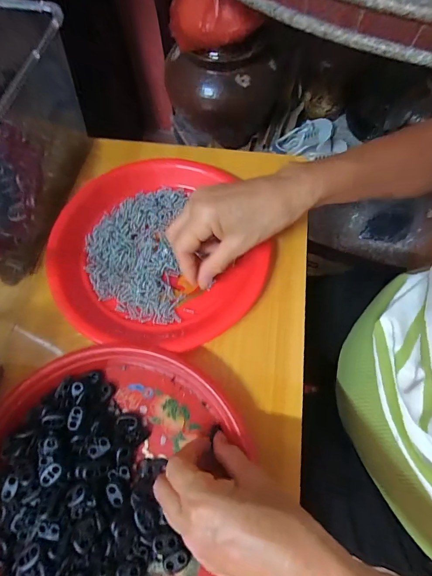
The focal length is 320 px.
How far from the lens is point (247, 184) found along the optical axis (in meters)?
0.272

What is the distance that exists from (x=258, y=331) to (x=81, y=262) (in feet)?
0.683

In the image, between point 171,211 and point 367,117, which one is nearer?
point 171,211

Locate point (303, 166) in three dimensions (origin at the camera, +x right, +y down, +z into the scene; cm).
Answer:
(7.8, -10.9, 28.8)

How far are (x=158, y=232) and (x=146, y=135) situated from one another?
89.6 cm

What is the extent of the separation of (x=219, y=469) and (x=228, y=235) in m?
0.190

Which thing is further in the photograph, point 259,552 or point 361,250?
point 361,250

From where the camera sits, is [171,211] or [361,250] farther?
[361,250]

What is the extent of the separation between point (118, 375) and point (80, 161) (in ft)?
0.919

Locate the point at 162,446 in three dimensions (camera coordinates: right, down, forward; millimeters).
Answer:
(-49, 142, 291)

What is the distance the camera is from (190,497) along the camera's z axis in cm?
21.3

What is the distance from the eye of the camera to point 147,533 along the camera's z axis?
25.8 cm

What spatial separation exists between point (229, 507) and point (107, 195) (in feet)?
1.107

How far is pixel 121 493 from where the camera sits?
0.872 feet

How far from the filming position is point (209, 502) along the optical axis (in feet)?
0.670

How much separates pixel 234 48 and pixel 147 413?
2.528 feet

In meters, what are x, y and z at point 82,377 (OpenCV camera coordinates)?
(-0.125, 0.084, 0.303)

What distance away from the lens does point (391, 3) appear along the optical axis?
39.8 cm

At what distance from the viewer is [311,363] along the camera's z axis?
0.462 meters

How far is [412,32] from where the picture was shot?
1.353 feet

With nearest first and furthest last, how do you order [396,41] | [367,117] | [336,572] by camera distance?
[336,572] < [396,41] < [367,117]

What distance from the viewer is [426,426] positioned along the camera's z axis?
26.0cm

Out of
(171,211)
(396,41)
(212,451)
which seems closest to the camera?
(212,451)
